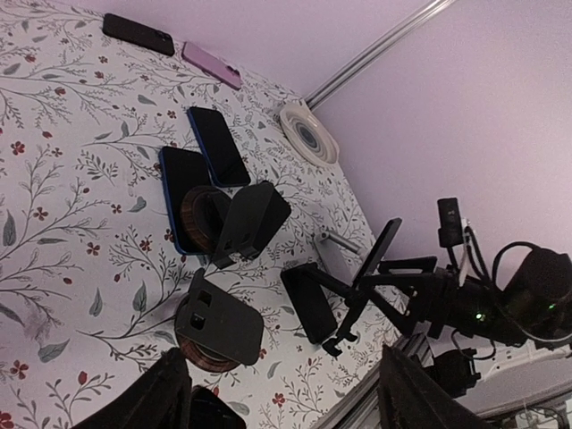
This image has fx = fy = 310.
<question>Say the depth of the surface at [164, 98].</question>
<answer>42.4 centimetres.</answer>
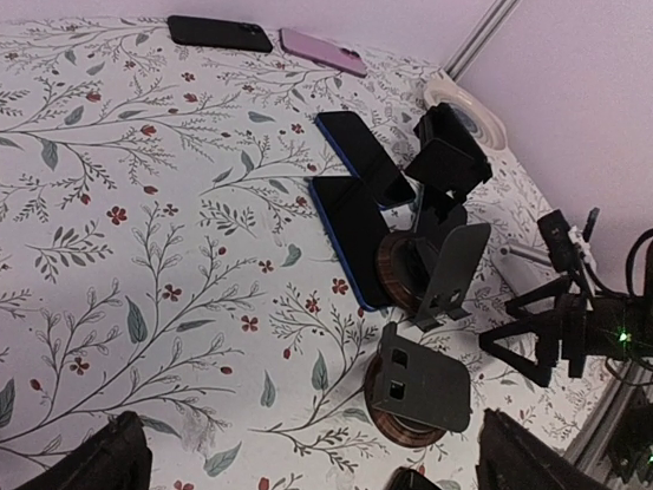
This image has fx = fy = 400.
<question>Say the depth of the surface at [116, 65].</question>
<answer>37.5 centimetres.</answer>
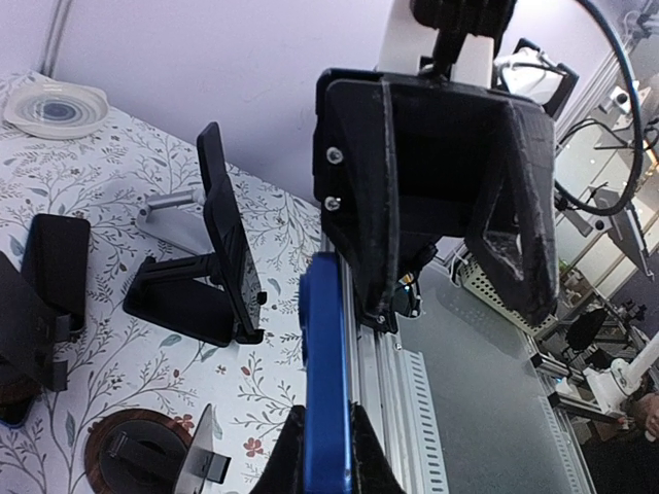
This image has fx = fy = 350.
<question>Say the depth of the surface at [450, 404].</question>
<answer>43.2 centimetres.</answer>
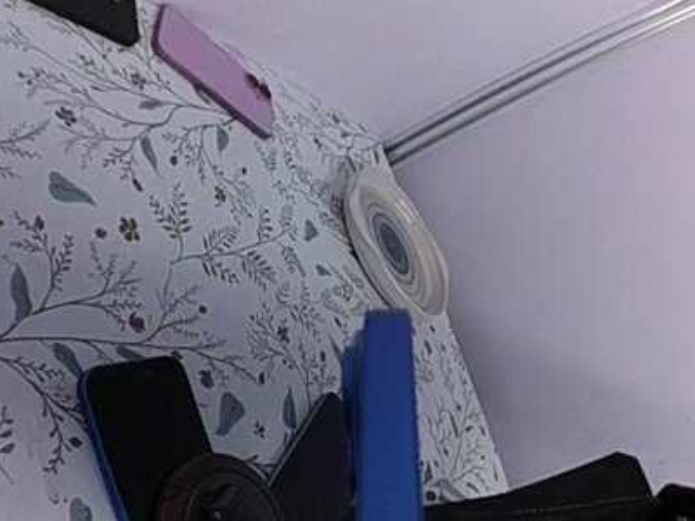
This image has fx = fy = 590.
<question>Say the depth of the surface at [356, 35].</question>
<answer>60.5 centimetres.</answer>
